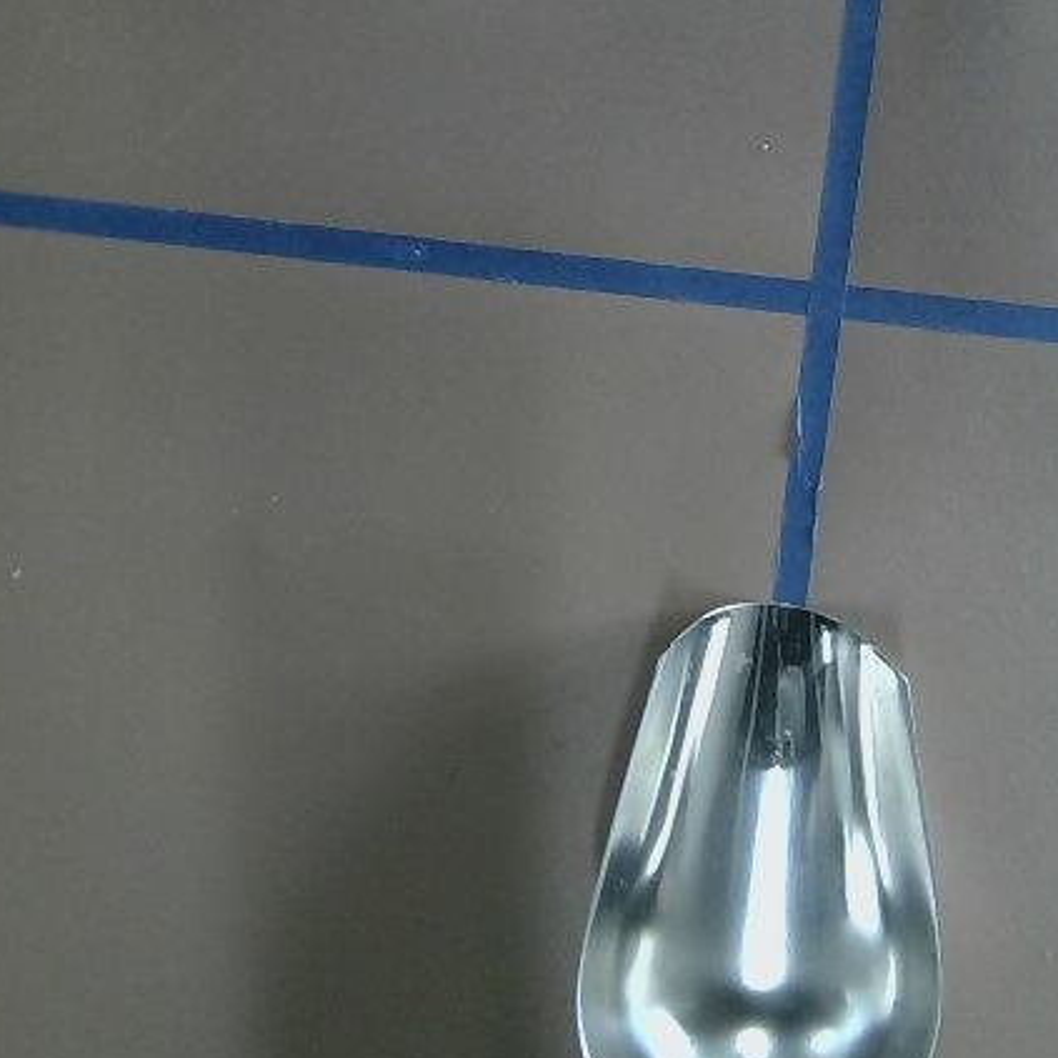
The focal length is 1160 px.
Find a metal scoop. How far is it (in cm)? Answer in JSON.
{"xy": [761, 934], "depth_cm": 31.8}
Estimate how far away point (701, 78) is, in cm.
33.1
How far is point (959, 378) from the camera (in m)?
0.336
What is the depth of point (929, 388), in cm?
33.6
